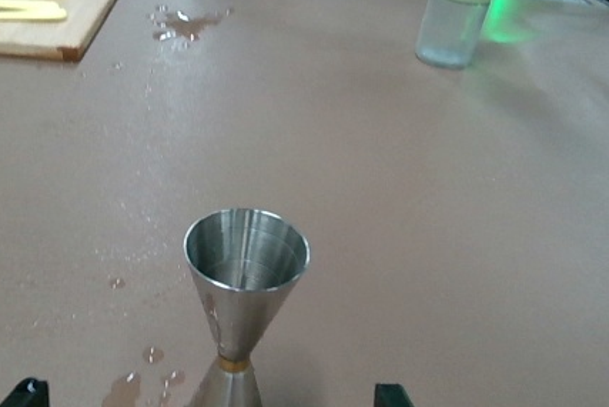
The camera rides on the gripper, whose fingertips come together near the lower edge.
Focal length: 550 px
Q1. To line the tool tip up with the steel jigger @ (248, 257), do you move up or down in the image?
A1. Up.

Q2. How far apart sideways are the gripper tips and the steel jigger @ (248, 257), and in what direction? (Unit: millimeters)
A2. 10mm to the right.

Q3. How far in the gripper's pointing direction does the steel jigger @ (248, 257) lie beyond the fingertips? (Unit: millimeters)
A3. 69mm.

